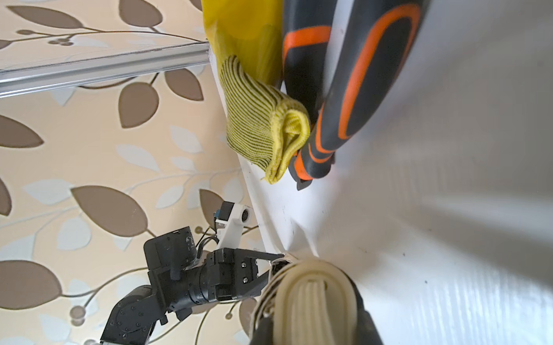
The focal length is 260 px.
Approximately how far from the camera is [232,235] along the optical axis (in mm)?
449

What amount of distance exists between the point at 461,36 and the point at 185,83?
617mm

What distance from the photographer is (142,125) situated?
596 millimetres

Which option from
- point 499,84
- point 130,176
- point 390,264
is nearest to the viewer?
point 499,84

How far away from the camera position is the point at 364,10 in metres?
0.06

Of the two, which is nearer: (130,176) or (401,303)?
(401,303)

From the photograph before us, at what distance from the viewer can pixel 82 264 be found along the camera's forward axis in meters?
0.59

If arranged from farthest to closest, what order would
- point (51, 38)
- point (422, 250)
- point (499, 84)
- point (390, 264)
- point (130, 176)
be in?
point (130, 176) → point (51, 38) → point (390, 264) → point (422, 250) → point (499, 84)

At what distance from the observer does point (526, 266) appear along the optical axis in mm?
61

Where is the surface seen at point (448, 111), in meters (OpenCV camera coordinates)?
(0.049, -0.016, 0.069)

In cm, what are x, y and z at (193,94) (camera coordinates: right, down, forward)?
(-17.9, -16.0, 61.6)

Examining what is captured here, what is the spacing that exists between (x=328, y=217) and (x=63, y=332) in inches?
27.60

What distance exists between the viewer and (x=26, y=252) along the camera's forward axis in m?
0.57

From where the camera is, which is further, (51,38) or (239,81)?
(51,38)

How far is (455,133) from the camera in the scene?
0.07 metres

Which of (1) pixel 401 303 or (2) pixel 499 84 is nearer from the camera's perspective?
(2) pixel 499 84

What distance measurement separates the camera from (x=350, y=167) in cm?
13.1

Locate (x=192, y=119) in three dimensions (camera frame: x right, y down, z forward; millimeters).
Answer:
(-184, -109, 620)

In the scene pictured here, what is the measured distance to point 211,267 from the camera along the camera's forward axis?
397 mm

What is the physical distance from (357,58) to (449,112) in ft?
0.10

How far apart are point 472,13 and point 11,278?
785 millimetres

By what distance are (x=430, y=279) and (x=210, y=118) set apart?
59.2cm

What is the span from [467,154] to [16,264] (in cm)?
76.2
